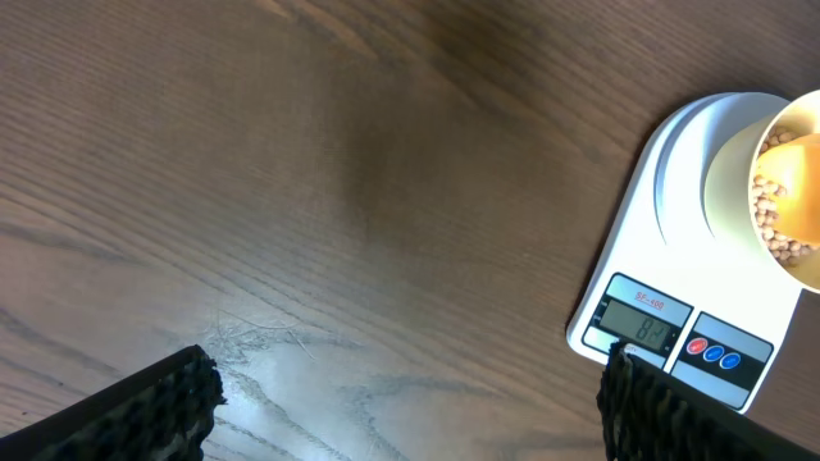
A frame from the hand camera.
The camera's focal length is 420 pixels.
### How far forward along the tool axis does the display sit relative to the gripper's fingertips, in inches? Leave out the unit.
6.1

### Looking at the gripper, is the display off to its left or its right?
right

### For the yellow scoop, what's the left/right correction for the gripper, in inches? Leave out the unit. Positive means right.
9.4

